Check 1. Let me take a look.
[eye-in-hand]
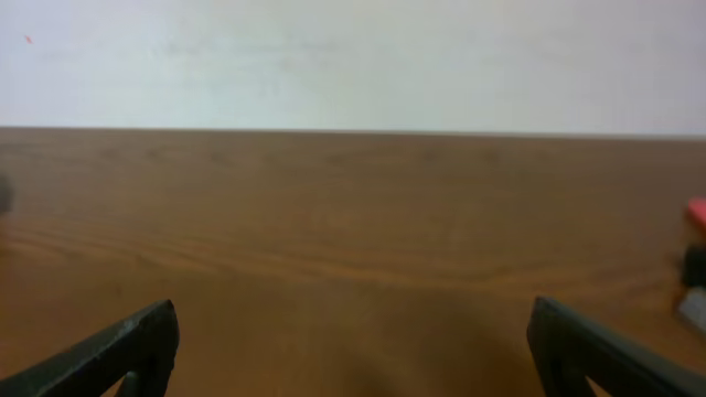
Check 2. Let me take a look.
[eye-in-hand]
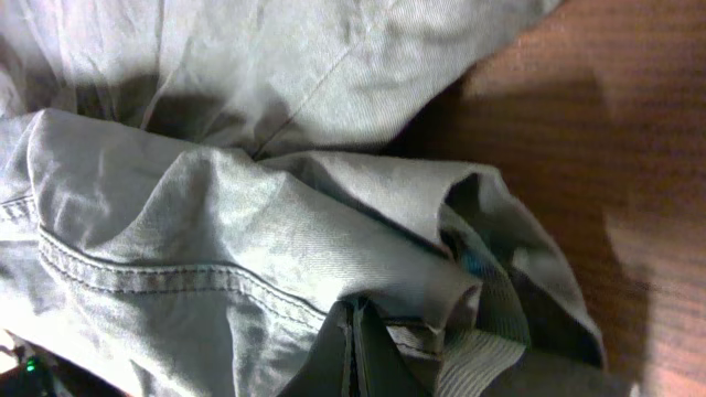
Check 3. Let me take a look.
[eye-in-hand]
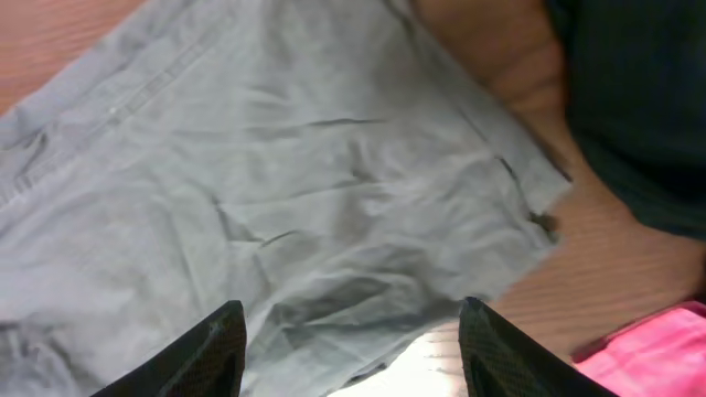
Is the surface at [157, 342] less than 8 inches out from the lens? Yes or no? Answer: no
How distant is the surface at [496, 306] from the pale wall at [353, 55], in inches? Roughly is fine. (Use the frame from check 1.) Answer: ~16 inches
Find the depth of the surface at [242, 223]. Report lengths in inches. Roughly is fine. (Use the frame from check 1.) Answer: ~16 inches
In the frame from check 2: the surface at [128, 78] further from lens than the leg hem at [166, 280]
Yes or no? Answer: yes
